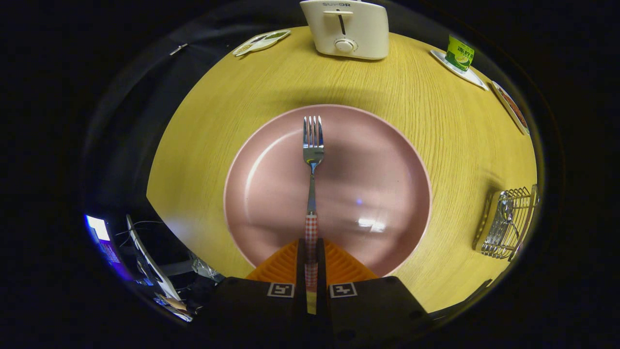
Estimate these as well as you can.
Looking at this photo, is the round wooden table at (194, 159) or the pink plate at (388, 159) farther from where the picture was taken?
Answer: Probably the round wooden table.
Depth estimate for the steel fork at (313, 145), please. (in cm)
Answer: That's 16.2 cm.
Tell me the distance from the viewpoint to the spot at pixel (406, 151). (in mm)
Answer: Roughly 134 mm.
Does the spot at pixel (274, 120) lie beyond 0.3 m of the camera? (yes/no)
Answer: No.
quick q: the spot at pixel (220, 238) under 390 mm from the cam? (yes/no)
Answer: Yes.
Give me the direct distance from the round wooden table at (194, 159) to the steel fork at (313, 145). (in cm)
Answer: Close to 20.7 cm.
